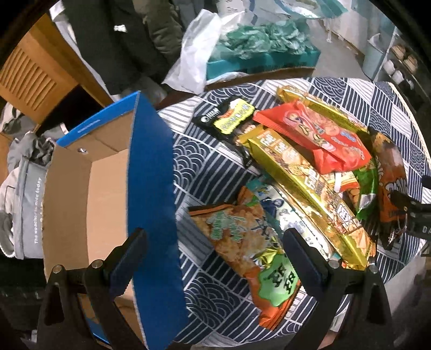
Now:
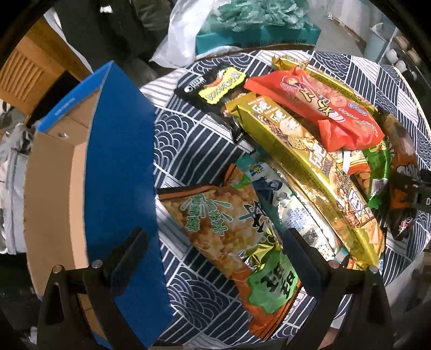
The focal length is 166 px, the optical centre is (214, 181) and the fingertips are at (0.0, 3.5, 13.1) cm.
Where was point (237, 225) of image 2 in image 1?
[249, 234]
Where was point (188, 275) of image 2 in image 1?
[205, 278]
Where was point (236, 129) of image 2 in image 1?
[246, 156]
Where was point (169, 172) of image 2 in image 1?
[189, 192]
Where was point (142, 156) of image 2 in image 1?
[162, 175]
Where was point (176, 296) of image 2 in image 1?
[192, 298]
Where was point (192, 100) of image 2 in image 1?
[208, 129]
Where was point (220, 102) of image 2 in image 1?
[233, 133]
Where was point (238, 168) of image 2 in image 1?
[248, 190]
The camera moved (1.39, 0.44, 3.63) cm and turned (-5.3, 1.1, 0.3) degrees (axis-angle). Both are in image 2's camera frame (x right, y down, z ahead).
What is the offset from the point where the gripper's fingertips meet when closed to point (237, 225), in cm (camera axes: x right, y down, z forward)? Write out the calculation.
In image 1: (249, 234)
Lens distortion: small
Without the rotation = (249, 234) rotated by (5.3, -1.1, -0.3) degrees = (245, 217)
Parallax in x = 245 − 237 = 8 px, too small to triangulate
Depth by eye ≈ 10.9 cm
Right of the camera = (x − centre x) × depth ÷ focal length = (237 − 214) × 10.9 ÷ 166 = 1.5 cm
Down from the camera = (y − centre y) × depth ÷ focal length = (225 − 181) × 10.9 ÷ 166 = 2.9 cm
From the fingertips = (right, down, depth) − fingertips = (1.5, 2.9, 10.9) − (0.0, 3.5, 13.1) = (1.5, -0.6, -2.2) cm
Between the fingers? maybe
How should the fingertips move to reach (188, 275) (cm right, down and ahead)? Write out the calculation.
In image 1: (205, 278)
Lens distortion: too large to triangulate
Depth by eye ≈ 16.1 cm
Right of the camera ≈ -2.9 cm
Down from the camera ≈ 10.4 cm
From the fingertips = (right, down, depth) − fingertips = (-2.9, 10.4, 16.1) − (0.0, 3.5, 13.1) = (-2.9, 6.9, 3.0) cm
Between the fingers? no
